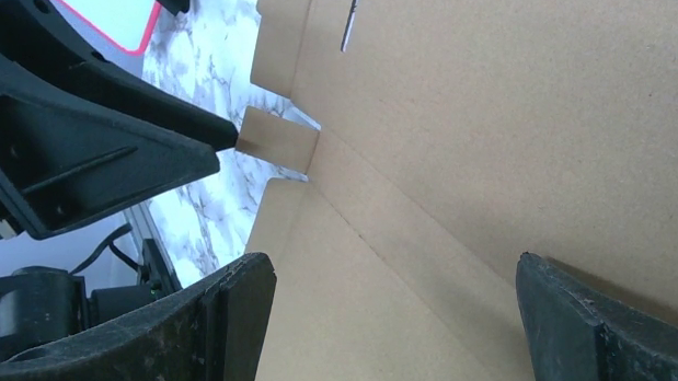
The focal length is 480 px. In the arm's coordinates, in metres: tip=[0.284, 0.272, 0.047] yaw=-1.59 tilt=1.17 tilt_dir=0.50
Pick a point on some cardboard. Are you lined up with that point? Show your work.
Cardboard: pixel (589, 102)
Spot straight below the gripper: (469, 258)
Error right in the image: about 0.048 m
Error up in the image: about 0.047 m
Image right, in the arm's axes = (cos(yaw), sin(yaw)) = (cos(-1.59), sin(-1.59)) = (-0.019, -1.000)
Image up, in the arm's axes = (-sin(yaw), cos(yaw)) = (1.000, -0.019)
Move = error right * image right + error up * image up = 0.048 * (-0.019, -1.000) + 0.047 * (1.000, -0.019) = (0.046, -0.049) m
Target = tip + move = (0.284, 0.272) + (0.046, -0.049) = (0.330, 0.223) m
Distance to move = sqrt(0.046^2 + (-0.049)^2) = 0.067 m
Lined up (within 0.02 m)? 0.067 >= 0.02, so no
